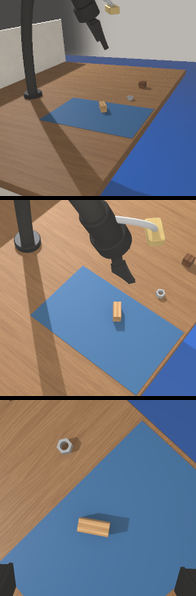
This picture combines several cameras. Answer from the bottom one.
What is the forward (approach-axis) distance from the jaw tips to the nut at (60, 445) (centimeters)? The forward offset of the nut at (60, 445) from the gripper's fingertips along the gripper's axis is 31.1 centimeters.
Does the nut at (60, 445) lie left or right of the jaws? Relative to the end effector, the nut at (60, 445) falls on the left.
